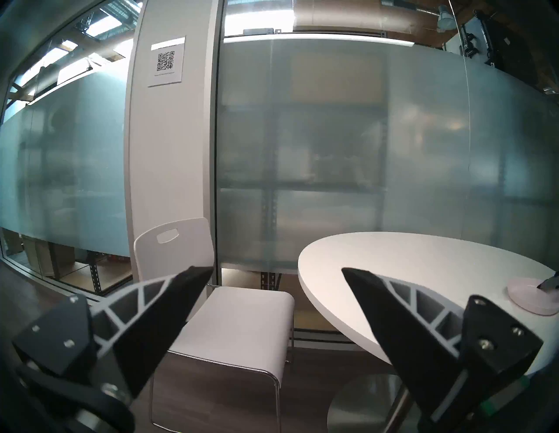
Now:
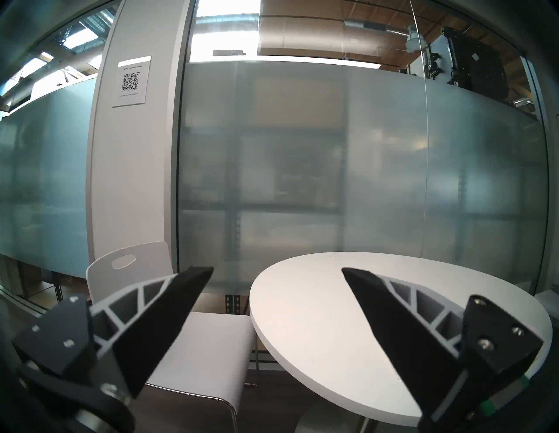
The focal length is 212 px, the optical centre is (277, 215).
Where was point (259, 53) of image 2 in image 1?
[295, 31]
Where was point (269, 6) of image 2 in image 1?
out of view
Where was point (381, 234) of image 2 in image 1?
[421, 215]
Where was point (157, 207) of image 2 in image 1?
[196, 186]
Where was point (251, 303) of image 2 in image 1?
[301, 274]
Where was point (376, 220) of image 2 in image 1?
[416, 201]
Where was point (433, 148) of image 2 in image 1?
[472, 129]
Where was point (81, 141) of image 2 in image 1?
[117, 123]
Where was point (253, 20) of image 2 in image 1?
[286, 0]
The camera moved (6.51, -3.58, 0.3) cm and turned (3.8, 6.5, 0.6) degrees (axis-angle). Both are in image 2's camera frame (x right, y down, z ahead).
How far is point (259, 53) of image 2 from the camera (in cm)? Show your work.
Match in image 1: (295, 31)
Lens distortion: too large to triangulate
Depth by eye ≈ 109.7 cm
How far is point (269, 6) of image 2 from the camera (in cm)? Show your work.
Match in image 1: out of view, so can't triangulate
Depth by eye ≈ 106.6 cm
